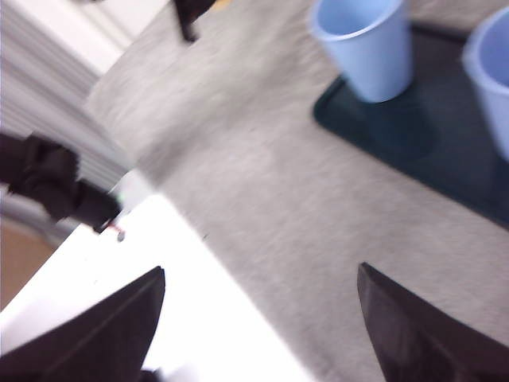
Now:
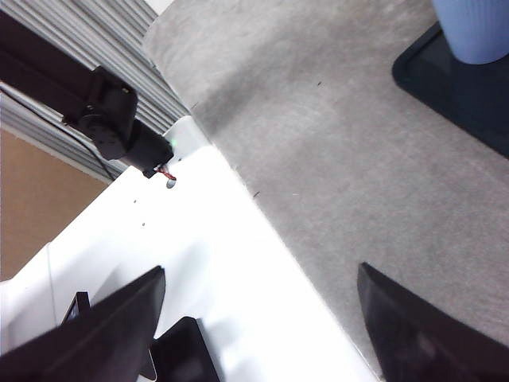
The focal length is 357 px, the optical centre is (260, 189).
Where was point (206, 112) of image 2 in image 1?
[152, 164]
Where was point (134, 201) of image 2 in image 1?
[85, 259]
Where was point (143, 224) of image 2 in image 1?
[95, 281]
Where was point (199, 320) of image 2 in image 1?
[156, 372]
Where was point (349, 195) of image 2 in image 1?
[288, 227]
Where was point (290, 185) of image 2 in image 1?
[235, 224]
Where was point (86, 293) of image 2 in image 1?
hidden
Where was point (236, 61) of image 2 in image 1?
[177, 115]
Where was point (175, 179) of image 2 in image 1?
[125, 232]
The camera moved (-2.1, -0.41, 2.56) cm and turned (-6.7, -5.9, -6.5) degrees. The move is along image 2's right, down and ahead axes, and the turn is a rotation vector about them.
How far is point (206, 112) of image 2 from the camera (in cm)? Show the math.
Same point in image 1: (152, 164)
Lens distortion: small
Without the rotation = (152, 164) rotated by (6.7, 5.9, 6.5) degrees = (195, 113)
Shift in x = 195 - 206 = -11 px
Pixels from centre = 195 - 260 = -65 px
Depth = (focal length * move right - pixels from centre * move ahead) / shift = (357 * (-2.1) - (-65) * 2.56) / (-11) = (-749.7 - (-166.4)) / (-11) = -583.3 / (-11) = 53.0 cm
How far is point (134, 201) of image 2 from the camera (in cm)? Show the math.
Same point in image 1: (85, 259)
Lens distortion: small
Without the rotation = (85, 259) rotated by (6.7, 5.9, 6.5) degrees = (126, 197)
Shift in x = 126 - 134 = -8 px, too small to triangulate
Depth by eye: about 52.8 cm
